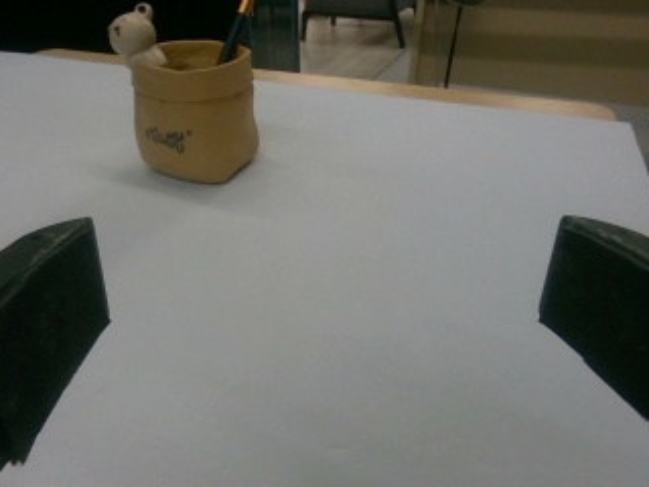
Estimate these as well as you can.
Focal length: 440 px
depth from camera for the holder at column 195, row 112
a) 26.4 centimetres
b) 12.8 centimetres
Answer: a
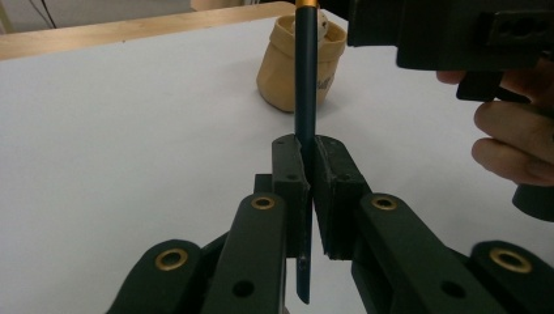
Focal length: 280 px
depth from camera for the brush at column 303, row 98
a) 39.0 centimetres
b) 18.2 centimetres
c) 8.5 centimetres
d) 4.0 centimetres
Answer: c
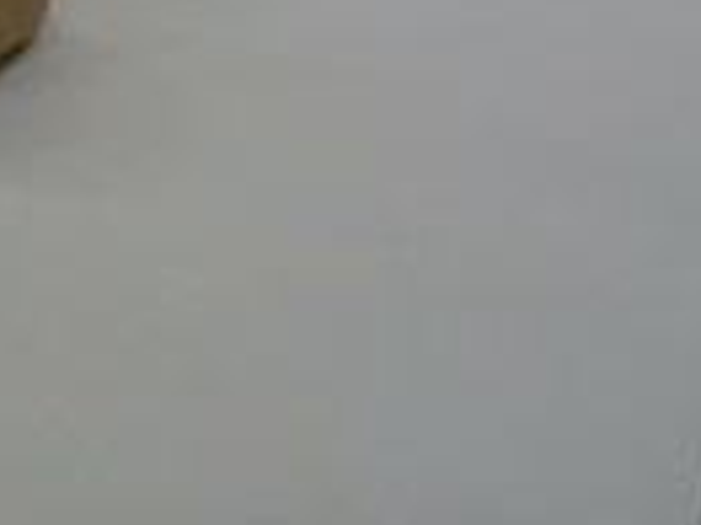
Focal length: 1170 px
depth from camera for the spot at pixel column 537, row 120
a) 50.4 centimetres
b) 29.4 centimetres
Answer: b
